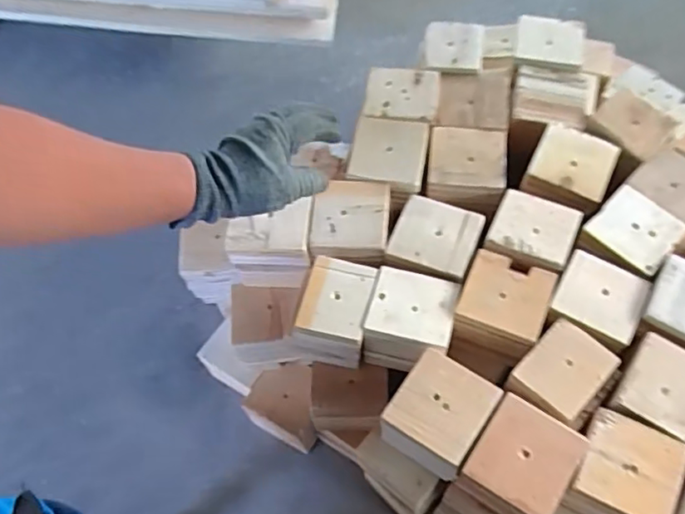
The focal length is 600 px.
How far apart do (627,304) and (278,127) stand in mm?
410

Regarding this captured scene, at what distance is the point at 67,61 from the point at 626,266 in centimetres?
108.1

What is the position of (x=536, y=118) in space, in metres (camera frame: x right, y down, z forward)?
(0.256, -0.181, 0.786)

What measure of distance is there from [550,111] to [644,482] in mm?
481

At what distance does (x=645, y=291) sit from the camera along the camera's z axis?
63.6 cm

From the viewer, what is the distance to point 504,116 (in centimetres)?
77.8

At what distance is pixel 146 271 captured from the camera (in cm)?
95.5

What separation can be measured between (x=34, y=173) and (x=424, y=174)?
0.43 meters

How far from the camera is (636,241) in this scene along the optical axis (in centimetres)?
67.0

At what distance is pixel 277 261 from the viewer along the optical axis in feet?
2.33

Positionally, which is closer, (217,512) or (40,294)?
(217,512)

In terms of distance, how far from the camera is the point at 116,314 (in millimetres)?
951

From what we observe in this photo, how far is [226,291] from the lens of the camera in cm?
83.7

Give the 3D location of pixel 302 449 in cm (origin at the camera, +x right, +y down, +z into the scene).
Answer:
(-5.6, 27.2, 83.4)

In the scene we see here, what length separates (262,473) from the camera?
821mm

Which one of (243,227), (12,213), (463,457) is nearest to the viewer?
(12,213)

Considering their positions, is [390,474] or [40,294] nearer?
[390,474]

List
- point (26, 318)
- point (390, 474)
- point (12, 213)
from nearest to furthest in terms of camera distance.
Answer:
point (12, 213) < point (390, 474) < point (26, 318)

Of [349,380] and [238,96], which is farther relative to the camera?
[238,96]

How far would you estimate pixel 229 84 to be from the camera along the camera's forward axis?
1.23 m

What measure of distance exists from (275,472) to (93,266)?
1.389 ft

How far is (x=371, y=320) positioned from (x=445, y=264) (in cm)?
10.9

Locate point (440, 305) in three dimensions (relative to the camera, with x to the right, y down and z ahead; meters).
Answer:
(0.107, 0.054, 0.642)
